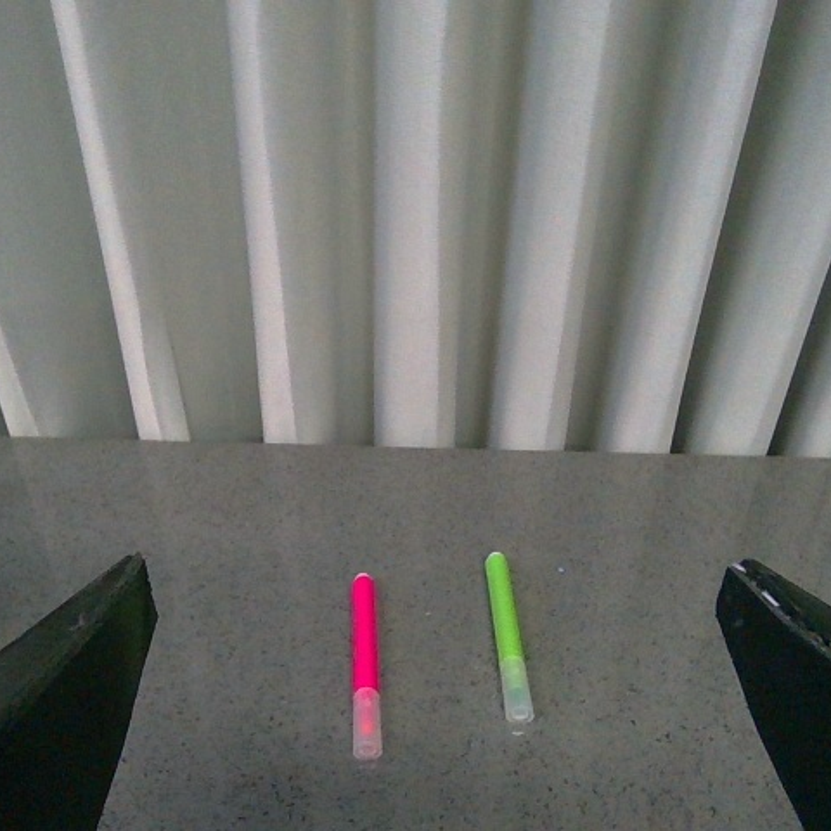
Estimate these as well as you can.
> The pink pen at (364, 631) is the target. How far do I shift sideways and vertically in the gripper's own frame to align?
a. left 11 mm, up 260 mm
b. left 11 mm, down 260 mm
b.
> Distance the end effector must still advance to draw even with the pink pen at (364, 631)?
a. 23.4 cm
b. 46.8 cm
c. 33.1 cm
a.
